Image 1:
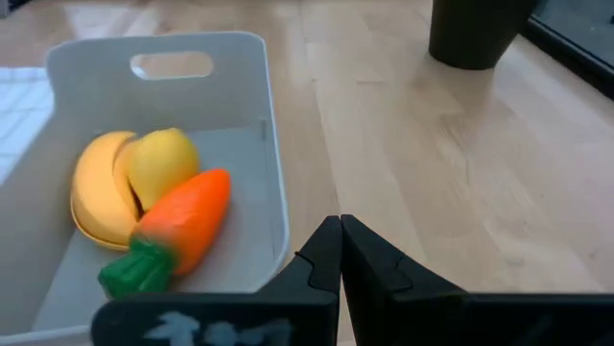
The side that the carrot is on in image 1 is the left.
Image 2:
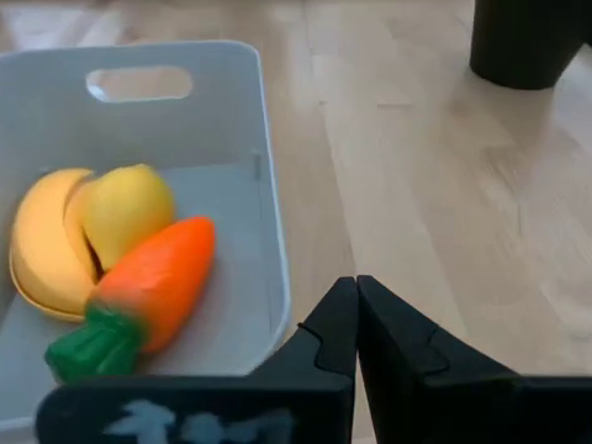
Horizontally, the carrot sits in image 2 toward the left.
